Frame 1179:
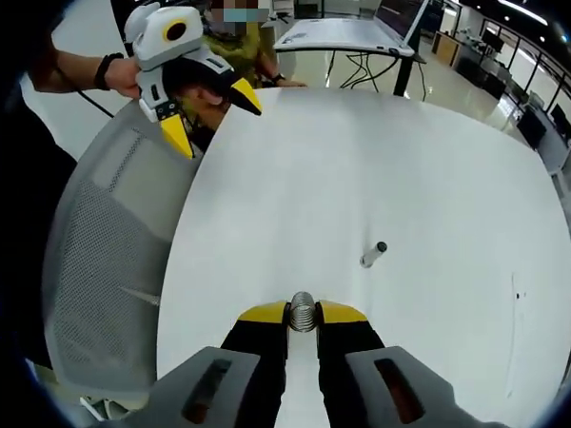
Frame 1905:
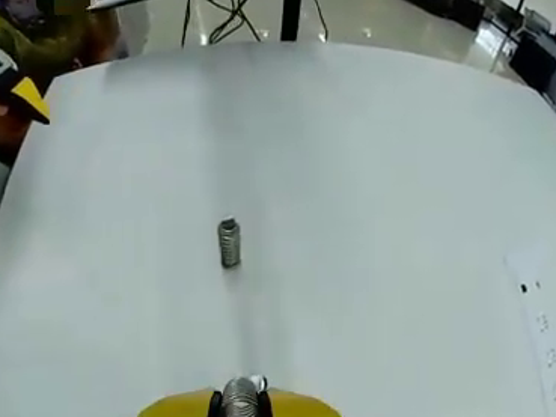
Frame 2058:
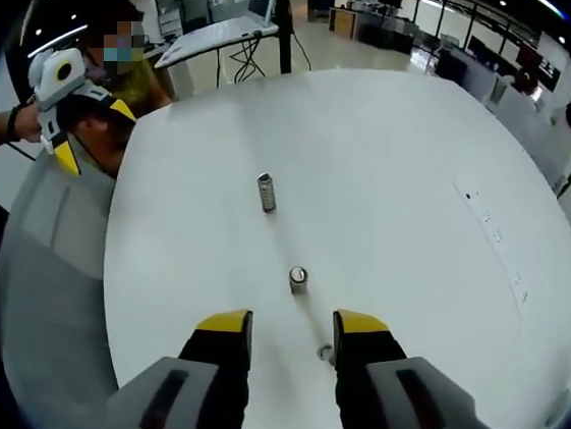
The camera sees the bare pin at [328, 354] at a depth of 6.8 inches.
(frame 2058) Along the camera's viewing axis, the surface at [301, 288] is 7.7 inches out.
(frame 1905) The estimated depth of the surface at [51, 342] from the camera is 7.8 inches.
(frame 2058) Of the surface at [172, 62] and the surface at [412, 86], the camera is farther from the surface at [412, 86].
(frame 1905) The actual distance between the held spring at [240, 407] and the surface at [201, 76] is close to 17.1 inches.
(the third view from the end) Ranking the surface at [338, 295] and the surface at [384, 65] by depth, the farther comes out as the surface at [384, 65].
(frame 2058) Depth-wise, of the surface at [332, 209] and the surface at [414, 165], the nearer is the surface at [332, 209].
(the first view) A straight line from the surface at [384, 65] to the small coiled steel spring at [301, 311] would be 116.7 inches long.
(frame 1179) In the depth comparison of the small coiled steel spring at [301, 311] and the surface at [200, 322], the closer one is the small coiled steel spring at [301, 311].
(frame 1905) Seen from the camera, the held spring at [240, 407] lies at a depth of 3.9 inches.
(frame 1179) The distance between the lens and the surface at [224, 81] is 6.9 inches.
